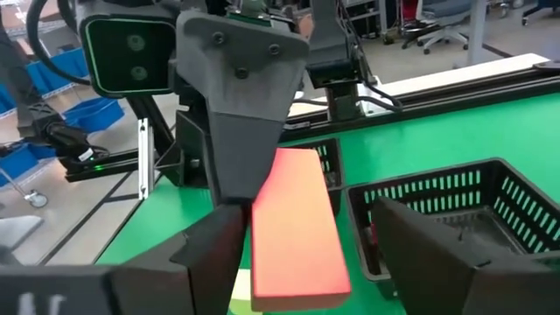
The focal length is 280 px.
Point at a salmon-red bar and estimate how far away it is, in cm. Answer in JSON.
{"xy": [300, 279], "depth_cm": 8.2}
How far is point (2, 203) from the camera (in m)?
2.48
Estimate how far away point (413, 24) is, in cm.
322.8
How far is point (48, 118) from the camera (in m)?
0.57
